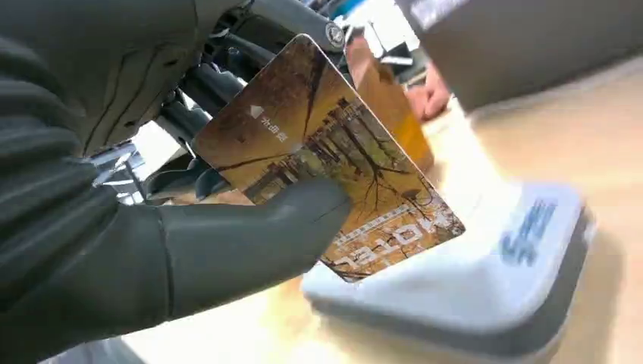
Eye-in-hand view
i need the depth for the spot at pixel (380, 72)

Depth: 32.2 cm.

